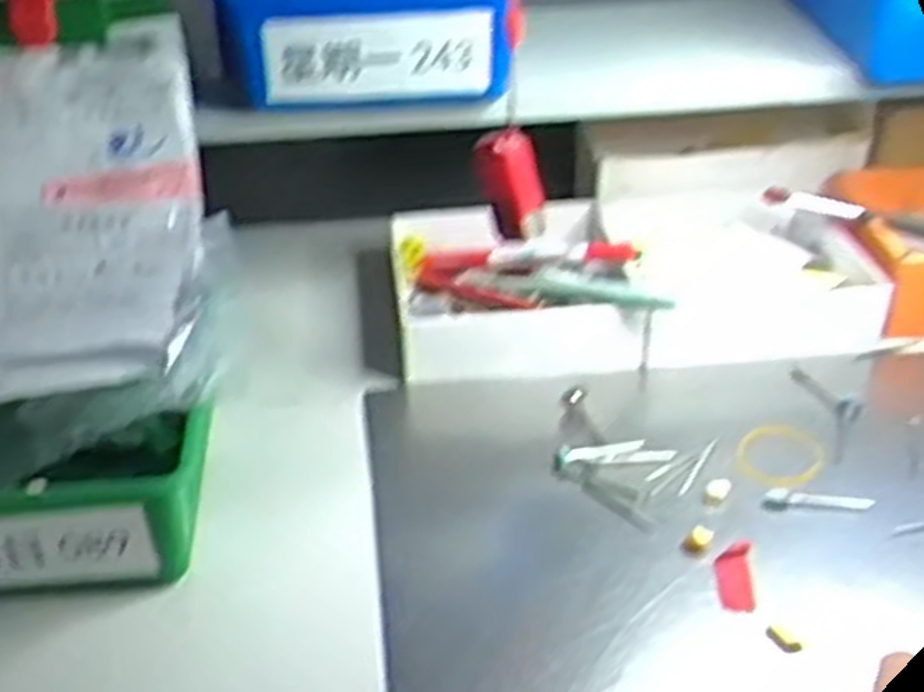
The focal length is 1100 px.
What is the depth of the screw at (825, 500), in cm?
50.4
